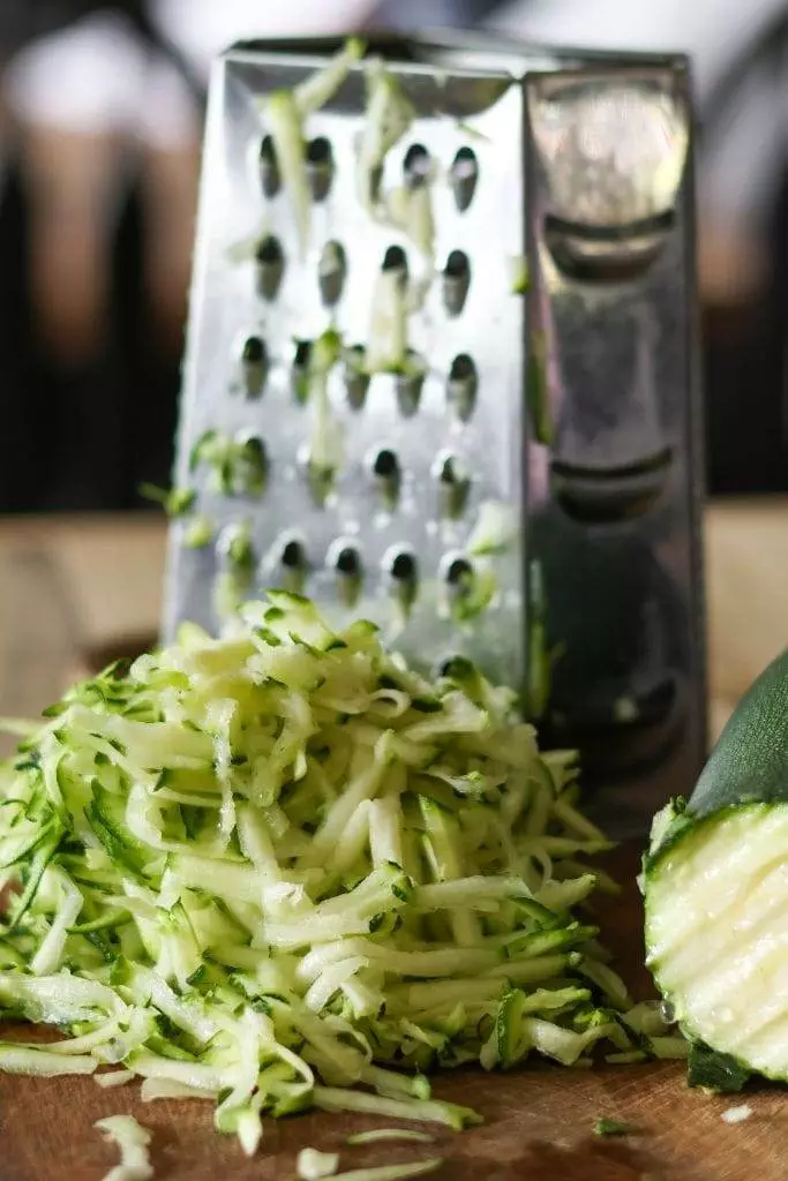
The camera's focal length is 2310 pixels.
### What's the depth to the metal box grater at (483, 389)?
56.8 cm

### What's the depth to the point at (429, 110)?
56.0 cm

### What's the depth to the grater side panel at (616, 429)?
57.6 cm

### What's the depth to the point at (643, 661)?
59.2 cm

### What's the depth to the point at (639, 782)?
59.9 cm

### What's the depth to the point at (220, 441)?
58.8 cm

